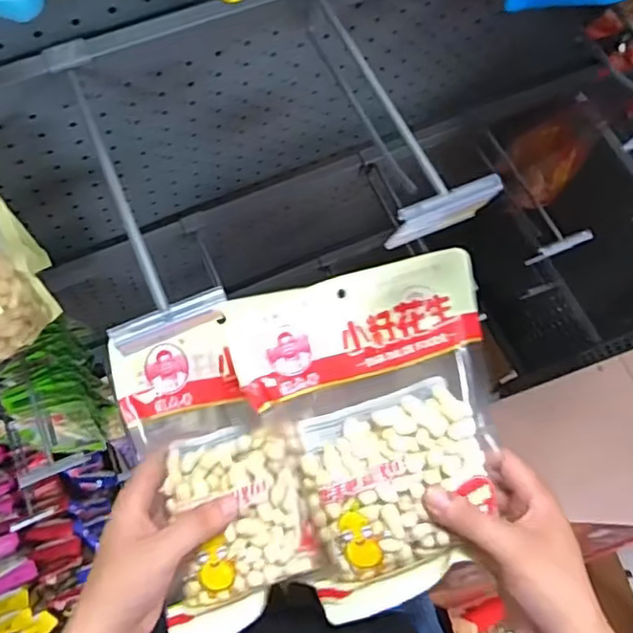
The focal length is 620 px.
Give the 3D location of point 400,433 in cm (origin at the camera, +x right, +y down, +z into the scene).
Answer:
(5.7, 8.3, 47.3)

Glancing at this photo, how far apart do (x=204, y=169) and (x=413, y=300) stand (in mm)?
291

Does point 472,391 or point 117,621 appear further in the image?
point 472,391

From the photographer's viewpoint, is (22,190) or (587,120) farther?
(587,120)

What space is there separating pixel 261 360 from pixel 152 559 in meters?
0.159

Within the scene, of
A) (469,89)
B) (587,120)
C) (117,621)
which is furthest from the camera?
(587,120)

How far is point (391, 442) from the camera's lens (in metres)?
0.473

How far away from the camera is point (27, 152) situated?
0.461 m

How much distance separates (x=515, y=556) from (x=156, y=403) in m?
0.270

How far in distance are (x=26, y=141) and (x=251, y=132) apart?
226mm

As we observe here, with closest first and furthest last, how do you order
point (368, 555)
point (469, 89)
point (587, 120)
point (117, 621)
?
point (117, 621)
point (368, 555)
point (469, 89)
point (587, 120)

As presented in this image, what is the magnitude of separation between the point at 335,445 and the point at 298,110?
1.084 ft

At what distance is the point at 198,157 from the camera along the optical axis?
1.958 feet

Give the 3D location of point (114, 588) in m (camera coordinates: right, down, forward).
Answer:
(-0.142, 0.185, 0.430)

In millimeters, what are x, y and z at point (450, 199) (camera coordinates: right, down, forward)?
(72, -67, 351)

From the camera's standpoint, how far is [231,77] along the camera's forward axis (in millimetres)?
503

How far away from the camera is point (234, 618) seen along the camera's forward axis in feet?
1.596

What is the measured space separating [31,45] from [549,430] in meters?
1.557

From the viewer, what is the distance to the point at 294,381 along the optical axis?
0.455 meters

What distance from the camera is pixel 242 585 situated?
1.564ft

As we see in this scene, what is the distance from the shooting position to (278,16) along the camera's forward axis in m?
0.460

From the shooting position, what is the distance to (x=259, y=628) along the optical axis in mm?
511

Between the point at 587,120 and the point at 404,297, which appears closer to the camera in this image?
the point at 404,297
